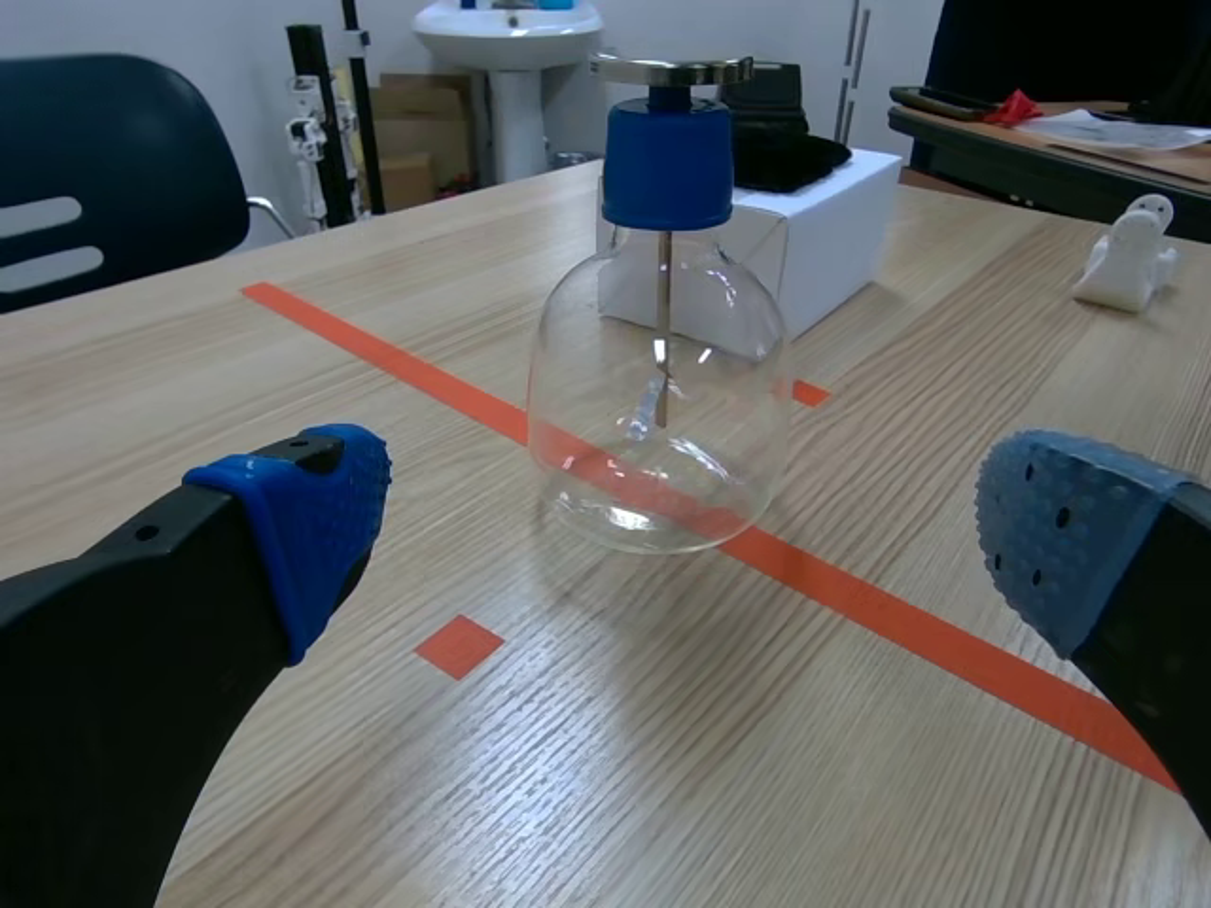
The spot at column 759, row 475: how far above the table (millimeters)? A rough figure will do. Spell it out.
Thirty-nine millimetres.
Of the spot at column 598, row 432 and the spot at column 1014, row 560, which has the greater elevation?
The spot at column 1014, row 560.
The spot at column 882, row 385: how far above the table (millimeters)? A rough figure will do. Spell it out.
Zero millimetres.
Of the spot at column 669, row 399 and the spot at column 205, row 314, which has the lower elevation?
The spot at column 205, row 314.
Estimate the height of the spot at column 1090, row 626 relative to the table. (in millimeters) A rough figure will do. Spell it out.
One hundred thirteen millimetres.
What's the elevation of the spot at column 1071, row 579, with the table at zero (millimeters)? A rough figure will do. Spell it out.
One hundred sixteen millimetres.
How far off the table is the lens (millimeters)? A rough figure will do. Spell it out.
One hundred seventy-eight millimetres.
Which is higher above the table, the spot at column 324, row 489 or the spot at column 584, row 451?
The spot at column 324, row 489.
